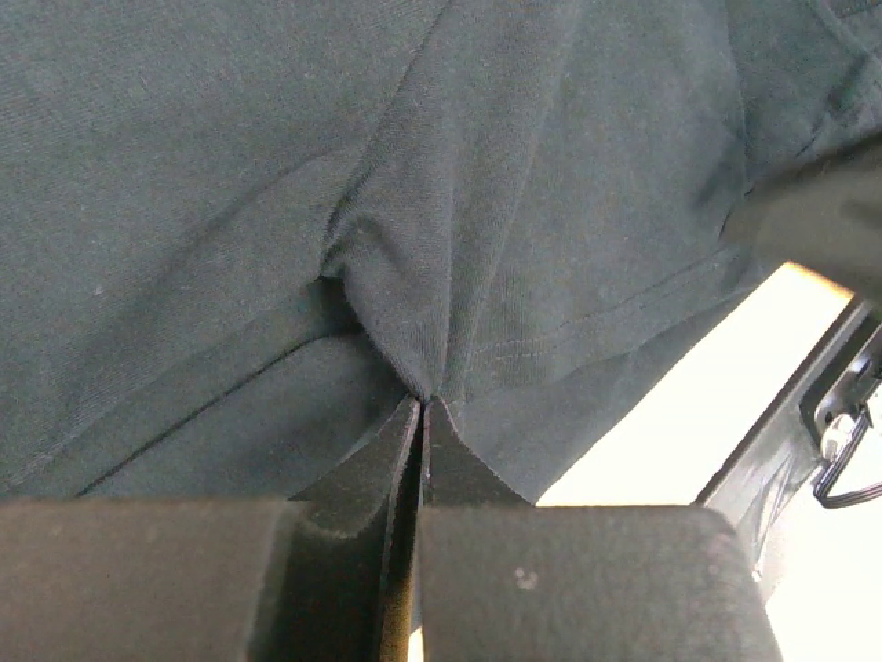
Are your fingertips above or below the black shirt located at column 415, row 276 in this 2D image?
below

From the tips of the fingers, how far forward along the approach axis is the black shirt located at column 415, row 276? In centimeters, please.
1.9 cm

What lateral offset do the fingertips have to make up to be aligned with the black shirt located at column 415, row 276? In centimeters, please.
0.1 cm left

